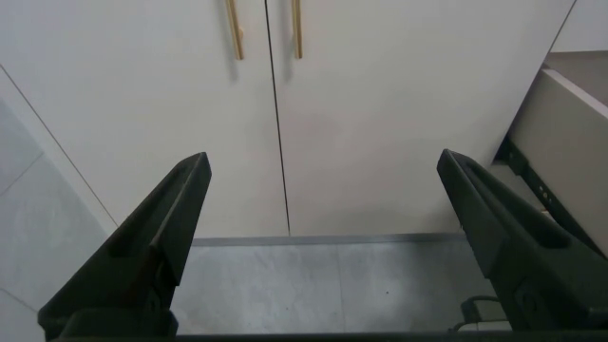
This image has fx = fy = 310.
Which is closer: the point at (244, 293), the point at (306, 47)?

point at (306, 47)

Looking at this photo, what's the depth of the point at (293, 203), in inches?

25.2

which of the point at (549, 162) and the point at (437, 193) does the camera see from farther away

point at (437, 193)

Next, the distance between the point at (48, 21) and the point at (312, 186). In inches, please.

18.2

